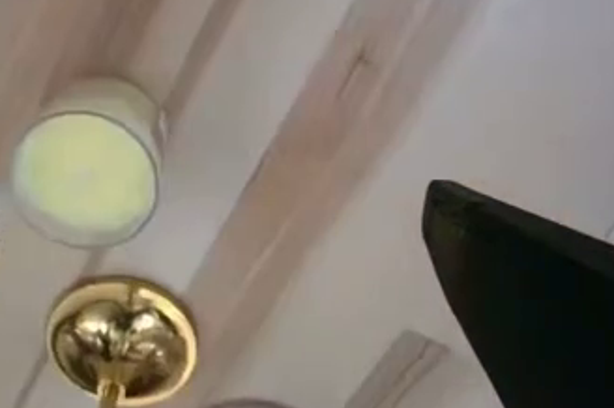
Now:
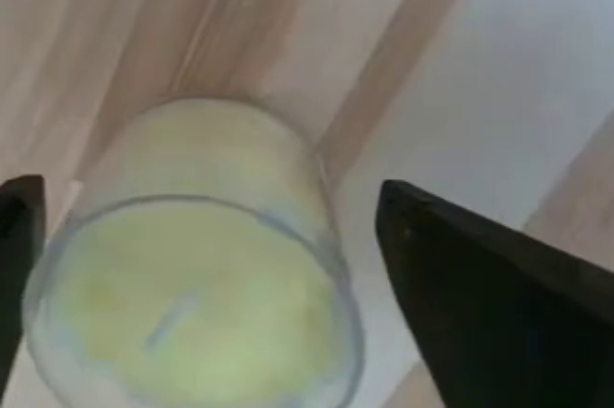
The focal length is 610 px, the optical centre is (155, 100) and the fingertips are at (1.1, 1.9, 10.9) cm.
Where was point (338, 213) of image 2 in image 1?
[166, 151]
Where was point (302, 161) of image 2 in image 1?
[150, 117]
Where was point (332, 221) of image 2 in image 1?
[161, 156]
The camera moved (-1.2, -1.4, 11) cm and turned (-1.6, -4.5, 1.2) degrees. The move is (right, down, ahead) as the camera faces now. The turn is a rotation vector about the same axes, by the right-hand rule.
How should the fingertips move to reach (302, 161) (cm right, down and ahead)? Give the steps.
Match in image 1: (150, 117)
Lens distortion: small
Corrected for the turn = (150, 117) rotated by (1.6, 4.5, -1.2) degrees = (198, 100)
Shift in x = 198 - 302 = -104 px
Pixels from centre = 198 - 155 = 43 px
Depth = (focal length * move right - pixels from centre * move ahead) / shift = (610 * (-1.2) - 43 * 11) / (-104) = (-732 - 473) / (-104) = -1205 / (-104) = 11.6 cm
Right of the camera = (x - centre x) * depth / focal length = (302 - 155) * 11.6 / 610 = 2.8 cm
Down from the camera = (y - centre y) * depth / focal length = (161 - 100) * 11.6 / 610 = 1.2 cm
From the fingertips = (right, down, depth) - fingertips = (2.8, 1.2, 11.6) - (1.1, 1.9, 10.9) = (1.7, -0.7, 0.7) cm
Between the fingers? maybe
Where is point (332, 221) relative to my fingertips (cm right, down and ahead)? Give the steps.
Match in image 1: (161, 156)
Lens distortion: small
Corrected for the turn = (161, 156) rotated by (1.6, 4.5, -1.2) degrees = (210, 138)
Shift in x = 210 - 332 = -122 px
Pixels from centre = 210 - 155 = 55 px
Depth = (focal length * move right - pixels from centre * move ahead) / shift = (610 * (-1.2) - 55 * 11) / (-122) = (-732 - 605) / (-122) = -1337 / (-122) = 11.0 cm
Right of the camera = (x - centre x) * depth / focal length = (332 - 155) * 11.0 / 610 = 3.2 cm
Down from the camera = (y - centre y) * depth / focal length = (221 - 100) * 11.0 / 610 = 2.2 cm
From the fingertips = (right, down, depth) - fingertips = (3.2, 2.2, 11.0) - (1.1, 1.9, 10.9) = (2.1, 0.3, 0.1) cm
Between the fingers? maybe
